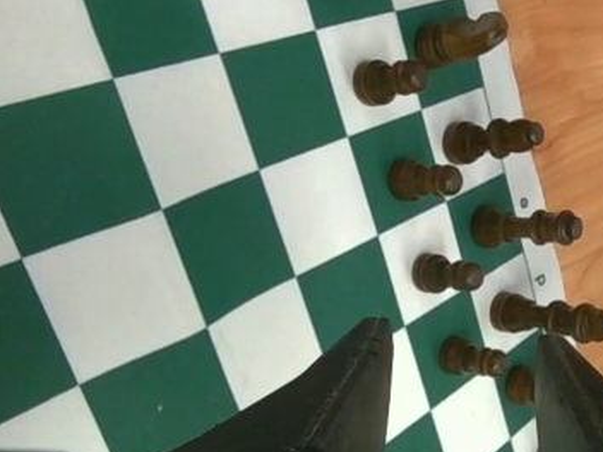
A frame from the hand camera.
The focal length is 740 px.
What is the distance between the camera and point column 161, row 413? Answer in cm. Round it. approximately 23 centimetres
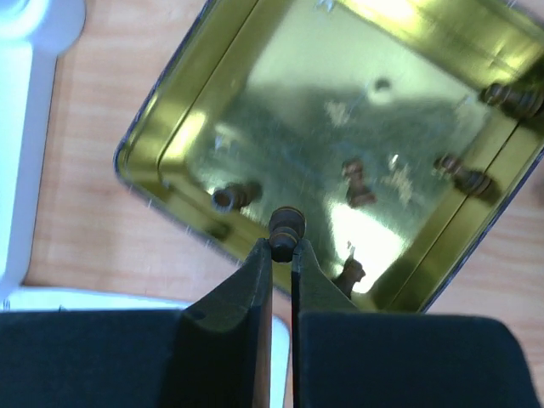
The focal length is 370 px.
What is the distance between the camera and point column 383, row 116? Answer in cm. Round it. approximately 21 centimetres
